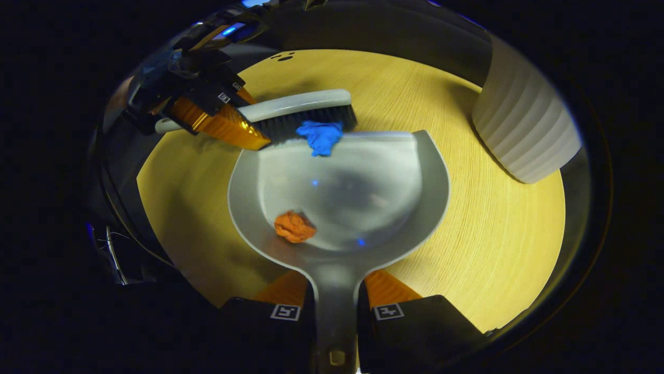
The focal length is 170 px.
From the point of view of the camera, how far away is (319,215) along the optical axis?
0.505ft

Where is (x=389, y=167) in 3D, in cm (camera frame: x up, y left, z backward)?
(2.1, -5.7, -15.9)

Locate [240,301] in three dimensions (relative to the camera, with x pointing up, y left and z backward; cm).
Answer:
(-7.0, 5.0, -6.0)

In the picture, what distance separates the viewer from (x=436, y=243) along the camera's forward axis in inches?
5.02

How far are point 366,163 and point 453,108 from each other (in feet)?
0.72

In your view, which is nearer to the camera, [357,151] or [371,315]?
[371,315]

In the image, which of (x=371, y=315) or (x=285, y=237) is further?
(x=285, y=237)

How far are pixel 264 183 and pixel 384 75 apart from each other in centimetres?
31.6

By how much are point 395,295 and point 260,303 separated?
0.08m

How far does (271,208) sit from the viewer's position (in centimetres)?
16.2

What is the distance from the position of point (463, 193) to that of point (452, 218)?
37 mm

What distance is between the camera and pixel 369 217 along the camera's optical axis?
0.483 ft

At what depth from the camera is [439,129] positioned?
0.18 meters

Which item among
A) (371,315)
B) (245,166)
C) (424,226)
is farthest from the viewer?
(245,166)

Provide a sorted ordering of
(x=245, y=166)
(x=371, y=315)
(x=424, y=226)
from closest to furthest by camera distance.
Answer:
(x=371, y=315) → (x=424, y=226) → (x=245, y=166)

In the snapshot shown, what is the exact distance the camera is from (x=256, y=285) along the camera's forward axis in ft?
0.45

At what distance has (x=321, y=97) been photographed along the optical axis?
0.13m

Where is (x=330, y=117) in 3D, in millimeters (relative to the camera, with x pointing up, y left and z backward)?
(75, 1, -149)

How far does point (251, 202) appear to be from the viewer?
15.6 cm

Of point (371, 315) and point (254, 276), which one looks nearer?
point (371, 315)

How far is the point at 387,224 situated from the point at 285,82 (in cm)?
35.0

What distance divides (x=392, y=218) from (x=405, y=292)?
7.8cm

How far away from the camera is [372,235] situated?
5.53 inches
